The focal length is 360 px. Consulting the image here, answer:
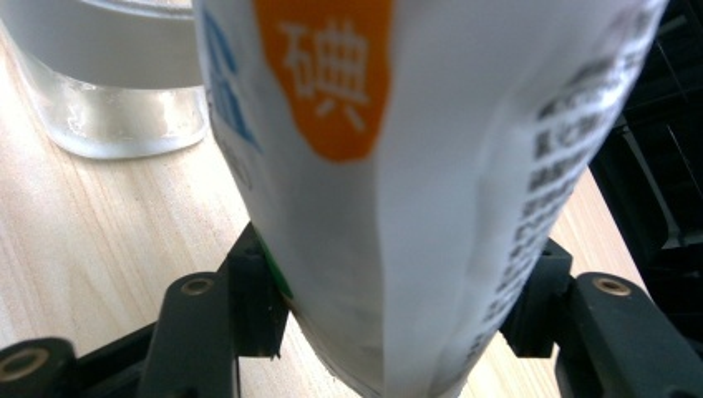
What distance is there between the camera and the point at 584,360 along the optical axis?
64mm

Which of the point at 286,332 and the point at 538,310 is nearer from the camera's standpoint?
the point at 538,310

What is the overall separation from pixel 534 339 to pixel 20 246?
0.18m

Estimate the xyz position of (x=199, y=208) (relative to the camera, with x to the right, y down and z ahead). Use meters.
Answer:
(-0.077, 0.005, 0.183)

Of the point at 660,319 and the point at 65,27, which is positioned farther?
the point at 65,27

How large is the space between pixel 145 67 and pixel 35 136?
88mm

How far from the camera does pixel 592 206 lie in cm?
43.5

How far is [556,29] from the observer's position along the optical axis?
0.124 feet

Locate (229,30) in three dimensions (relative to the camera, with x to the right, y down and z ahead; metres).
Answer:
(-0.014, -0.020, 0.042)

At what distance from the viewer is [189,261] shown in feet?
0.57

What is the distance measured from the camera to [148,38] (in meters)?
0.10

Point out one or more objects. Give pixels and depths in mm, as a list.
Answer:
- white pouch (431, 191): 46 mm
- bag (398, 191): 45 mm

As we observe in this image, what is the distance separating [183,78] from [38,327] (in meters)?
0.11

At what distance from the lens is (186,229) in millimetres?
176

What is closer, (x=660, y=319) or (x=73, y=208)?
(x=660, y=319)

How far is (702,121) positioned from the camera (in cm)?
99.8

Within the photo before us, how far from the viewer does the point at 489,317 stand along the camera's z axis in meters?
0.07

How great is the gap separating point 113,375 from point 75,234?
0.382 ft
